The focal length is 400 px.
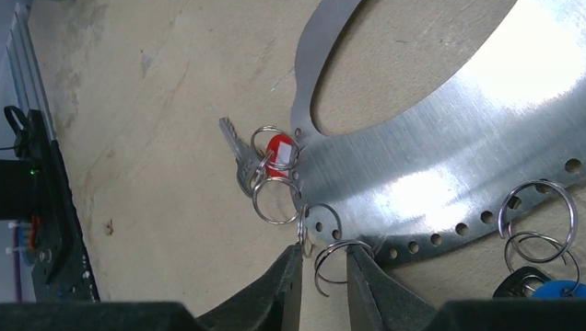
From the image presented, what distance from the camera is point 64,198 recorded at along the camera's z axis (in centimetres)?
41.4

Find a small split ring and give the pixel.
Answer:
(333, 261)

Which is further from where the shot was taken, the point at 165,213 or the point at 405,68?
the point at 165,213

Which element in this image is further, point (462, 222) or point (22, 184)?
point (22, 184)

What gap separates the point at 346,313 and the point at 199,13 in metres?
0.198

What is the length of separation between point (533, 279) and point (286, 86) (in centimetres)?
13.3

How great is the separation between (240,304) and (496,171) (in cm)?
8.8

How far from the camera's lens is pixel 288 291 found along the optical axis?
98mm

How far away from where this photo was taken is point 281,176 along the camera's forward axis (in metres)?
0.192

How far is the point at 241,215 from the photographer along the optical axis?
0.214 meters

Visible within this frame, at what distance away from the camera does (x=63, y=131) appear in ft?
1.441

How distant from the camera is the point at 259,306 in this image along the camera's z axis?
0.278 feet

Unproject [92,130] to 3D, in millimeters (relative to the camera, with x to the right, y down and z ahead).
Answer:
(-180, -32, 377)

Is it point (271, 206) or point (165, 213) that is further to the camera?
point (165, 213)

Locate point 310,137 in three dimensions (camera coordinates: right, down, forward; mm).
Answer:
(8, -13, 179)

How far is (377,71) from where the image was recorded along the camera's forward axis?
15.7 centimetres

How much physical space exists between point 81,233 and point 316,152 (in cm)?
30.2

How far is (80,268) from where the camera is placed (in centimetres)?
37.5
